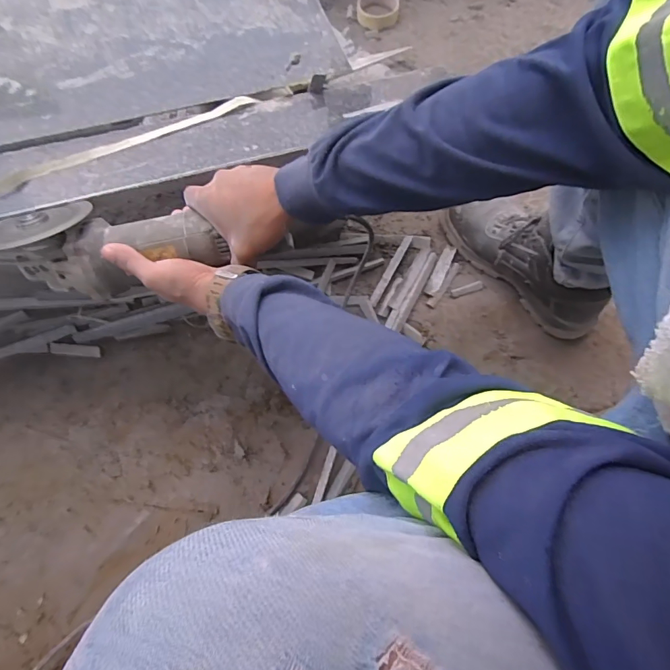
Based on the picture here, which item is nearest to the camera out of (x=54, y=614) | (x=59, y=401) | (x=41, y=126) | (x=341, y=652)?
(x=341, y=652)

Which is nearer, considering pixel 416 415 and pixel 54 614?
pixel 416 415

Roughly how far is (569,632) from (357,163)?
305mm

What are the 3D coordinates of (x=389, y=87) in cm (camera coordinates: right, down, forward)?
(6.6, -29.8, 51.1)

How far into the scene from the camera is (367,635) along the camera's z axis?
0.114m

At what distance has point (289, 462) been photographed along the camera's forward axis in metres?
0.581

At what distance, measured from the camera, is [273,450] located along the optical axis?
0.585 metres

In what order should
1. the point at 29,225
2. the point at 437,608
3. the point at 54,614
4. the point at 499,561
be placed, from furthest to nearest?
the point at 54,614 > the point at 29,225 > the point at 499,561 > the point at 437,608

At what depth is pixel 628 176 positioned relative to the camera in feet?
0.888

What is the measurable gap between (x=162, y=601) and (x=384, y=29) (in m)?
1.005

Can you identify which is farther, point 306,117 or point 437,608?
point 306,117

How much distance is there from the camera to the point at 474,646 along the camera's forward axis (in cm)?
12.6

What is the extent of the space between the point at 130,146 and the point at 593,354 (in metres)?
0.673

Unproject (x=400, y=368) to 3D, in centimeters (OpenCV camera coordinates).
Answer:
(4.0, 2.0, 26.0)

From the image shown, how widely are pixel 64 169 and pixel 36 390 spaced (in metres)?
0.326

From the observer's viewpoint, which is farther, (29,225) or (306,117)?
(306,117)

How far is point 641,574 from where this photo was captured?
0.409 ft

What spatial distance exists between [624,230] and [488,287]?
34.1 centimetres

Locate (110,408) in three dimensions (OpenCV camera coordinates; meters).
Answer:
(-0.315, 0.104, 0.597)

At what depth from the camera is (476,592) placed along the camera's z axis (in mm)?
147

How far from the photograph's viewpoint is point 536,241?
0.554 m

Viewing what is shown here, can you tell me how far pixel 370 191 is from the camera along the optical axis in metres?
0.337

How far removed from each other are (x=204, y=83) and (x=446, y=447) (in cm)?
50.0
